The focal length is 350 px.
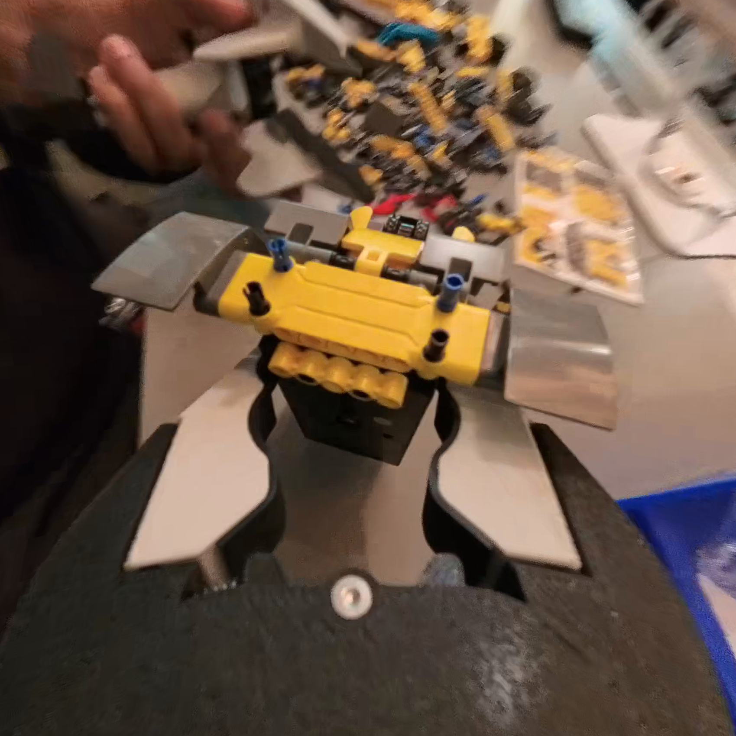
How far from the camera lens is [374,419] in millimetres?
133

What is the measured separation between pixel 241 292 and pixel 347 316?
3.1 cm

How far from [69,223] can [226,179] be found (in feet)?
0.66

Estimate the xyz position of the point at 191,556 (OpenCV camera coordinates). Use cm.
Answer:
(-3.1, 3.3, 6.0)

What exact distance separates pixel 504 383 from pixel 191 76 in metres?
0.23

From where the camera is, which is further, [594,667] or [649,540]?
[649,540]

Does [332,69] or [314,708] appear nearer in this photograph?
[314,708]

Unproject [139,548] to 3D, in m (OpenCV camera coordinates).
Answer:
(-0.041, 0.032, 0.061)

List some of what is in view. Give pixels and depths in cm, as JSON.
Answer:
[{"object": "booklet", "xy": [575, 222], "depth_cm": 36.6}, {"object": "blue bin", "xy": [709, 569], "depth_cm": 22.9}]

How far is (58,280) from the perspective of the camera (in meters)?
0.26

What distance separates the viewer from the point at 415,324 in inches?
3.60

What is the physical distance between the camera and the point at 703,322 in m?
0.35

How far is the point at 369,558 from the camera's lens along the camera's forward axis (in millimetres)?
191

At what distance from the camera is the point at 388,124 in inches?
13.25

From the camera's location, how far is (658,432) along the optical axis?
0.28 m

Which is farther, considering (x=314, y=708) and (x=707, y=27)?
(x=707, y=27)

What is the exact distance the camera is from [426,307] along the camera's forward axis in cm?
9.3

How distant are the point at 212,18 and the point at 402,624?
25.2 cm
